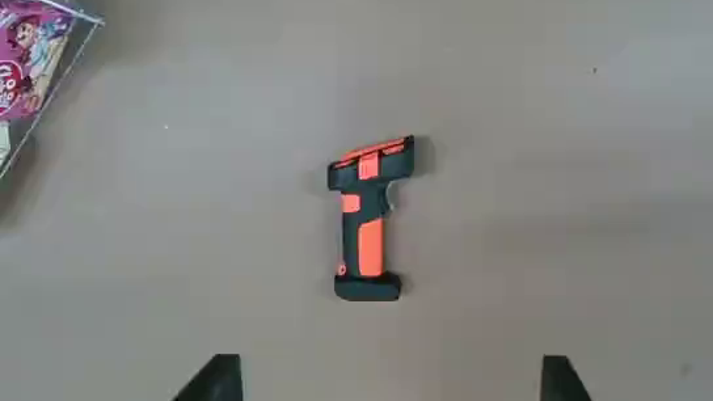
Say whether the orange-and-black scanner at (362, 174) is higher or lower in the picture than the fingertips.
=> Higher.
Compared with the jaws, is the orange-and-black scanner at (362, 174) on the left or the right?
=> Left.
